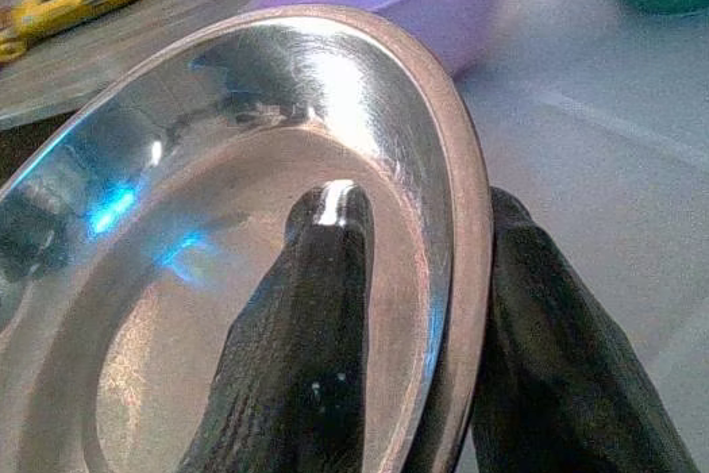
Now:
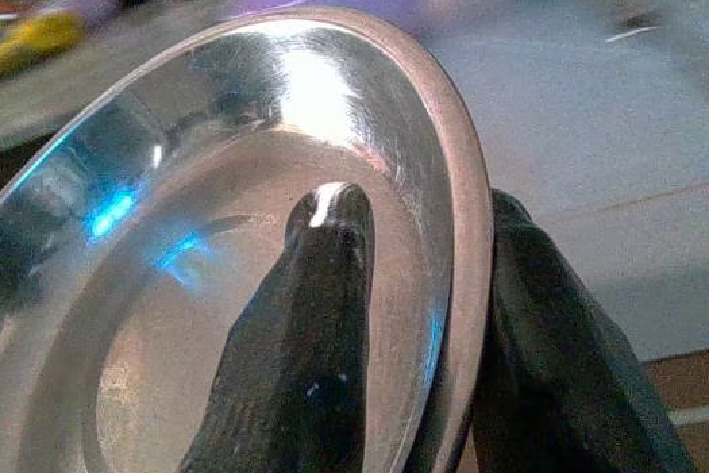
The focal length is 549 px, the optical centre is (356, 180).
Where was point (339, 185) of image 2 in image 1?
moved
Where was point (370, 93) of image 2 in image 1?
moved
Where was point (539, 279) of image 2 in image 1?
on the gripper
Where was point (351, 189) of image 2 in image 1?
moved
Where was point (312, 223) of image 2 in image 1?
moved
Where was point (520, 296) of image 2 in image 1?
on the gripper
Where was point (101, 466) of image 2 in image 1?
moved
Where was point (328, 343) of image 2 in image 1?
on the gripper
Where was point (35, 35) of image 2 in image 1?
out of view
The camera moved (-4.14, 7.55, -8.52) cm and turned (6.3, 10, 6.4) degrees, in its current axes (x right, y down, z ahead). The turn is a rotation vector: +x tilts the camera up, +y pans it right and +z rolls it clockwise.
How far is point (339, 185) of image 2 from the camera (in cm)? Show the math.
Same point in image 1: it moved, so can't triangulate
Depth by eye ~ 9.4 cm
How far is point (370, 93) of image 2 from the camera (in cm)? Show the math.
Same point in image 1: it moved, so can't triangulate
Depth by eye ~ 13.0 cm
